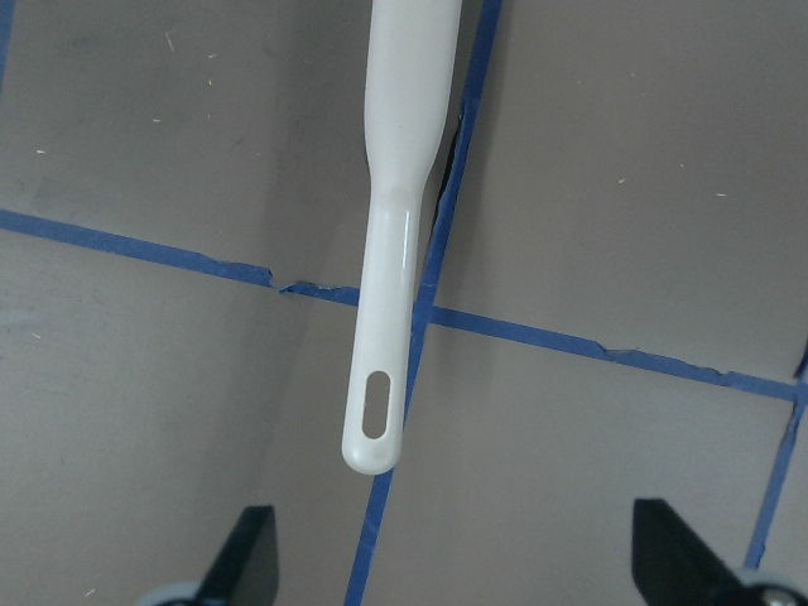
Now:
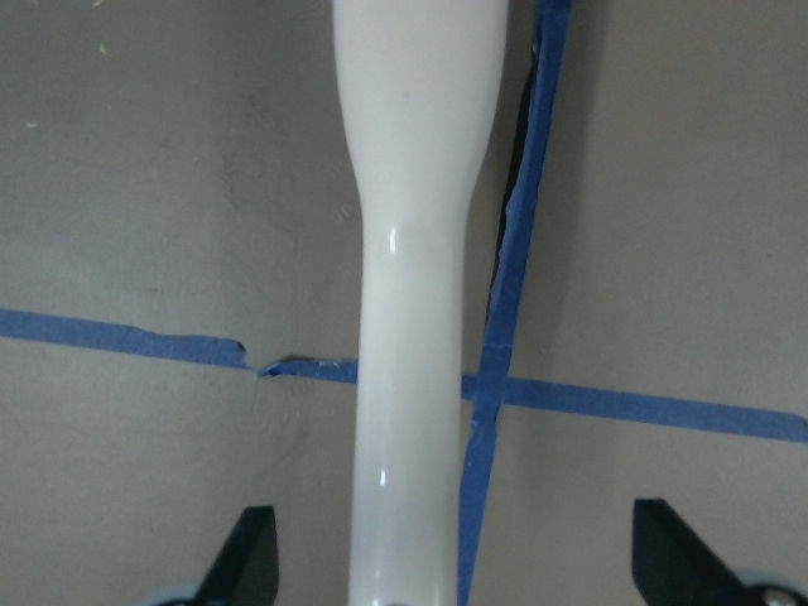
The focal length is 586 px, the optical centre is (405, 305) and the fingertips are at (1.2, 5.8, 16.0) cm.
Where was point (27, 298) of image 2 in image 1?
[131, 229]
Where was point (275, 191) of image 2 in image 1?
[304, 178]
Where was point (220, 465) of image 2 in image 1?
[244, 352]
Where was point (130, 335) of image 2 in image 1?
[197, 259]
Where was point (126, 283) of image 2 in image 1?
[200, 225]
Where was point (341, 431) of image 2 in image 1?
[327, 333]
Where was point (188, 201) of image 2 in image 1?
[249, 179]
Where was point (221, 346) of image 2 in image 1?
[256, 271]
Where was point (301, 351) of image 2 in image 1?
[307, 278]
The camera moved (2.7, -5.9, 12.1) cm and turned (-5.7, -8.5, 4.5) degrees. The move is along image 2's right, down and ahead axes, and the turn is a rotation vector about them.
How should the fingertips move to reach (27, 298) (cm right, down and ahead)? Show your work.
Match in image 1: (131, 229)
Lens distortion: small
Without the rotation = (131, 229) rotated by (5.7, 8.5, -4.5) degrees = (220, 192)
Shift in x = 220 - 27 = 193 px
Pixels from centre = 220 - 405 = -185 px
Depth = (focal length × move right - pixels from centre × move ahead) / shift = (586 × 2.7 - (-185) × 12.1) / 193 = (1582.2 - (-2238.5)) / 193 = 3820.7 / 193 = 19.8 cm
Right of the camera = (x - centre x) × depth / focal length = (27 - 405) × 19.8 / 586 = -12.8 cm
Down from the camera = (y - centre y) × depth / focal length = (298 - 305) × 19.8 / 586 = -0.2 cm
Offset = (right, down, depth) - fingertips = (-12.8, -0.2, 19.8) - (1.2, 5.8, 16.0) = (-14.0, -6.0, 3.8) cm
Would the fingertips close on that exact spot? no
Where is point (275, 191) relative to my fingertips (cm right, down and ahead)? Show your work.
Match in image 1: (304, 178)
Lens distortion: small
Without the rotation = (304, 178) rotated by (5.7, 8.5, -4.5) degrees = (378, 123)
Shift in x = 378 - 275 = 103 px
Pixels from centre = 378 - 405 = -27 px
Depth = (focal length × move right - pixels from centre × move ahead) / shift = (586 × 2.7 - (-27) × 12.1) / 103 = (1582.2 - (-326.7)) / 103 = 1908.9 / 103 = 18.5 cm
Right of the camera = (x - centre x) × depth / focal length = (275 - 405) × 18.5 / 586 = -4.1 cm
Down from the camera = (y - centre y) × depth / focal length = (191 - 305) × 18.5 / 586 = -3.6 cm
Offset = (right, down, depth) - fingertips = (-4.1, -3.6, 18.5) - (1.2, 5.8, 16.0) = (-5.3, -9.4, 2.5) cm
Would the fingertips close on that exact spot? no
